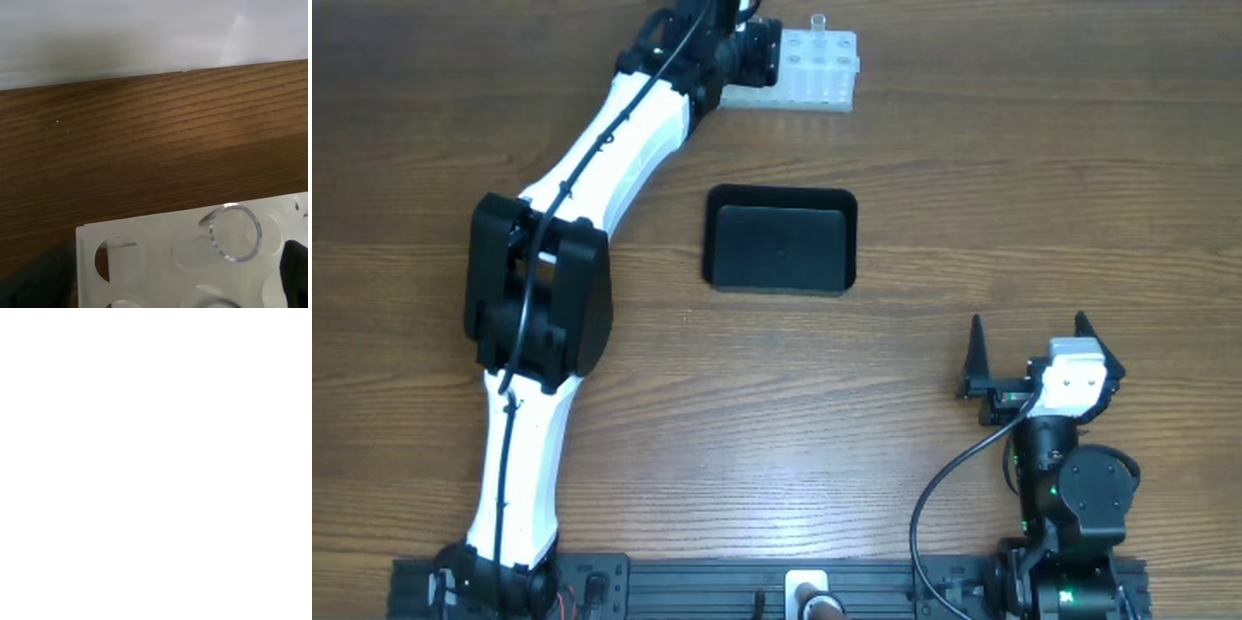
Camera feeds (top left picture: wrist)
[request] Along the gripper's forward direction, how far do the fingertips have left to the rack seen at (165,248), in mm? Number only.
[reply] 12
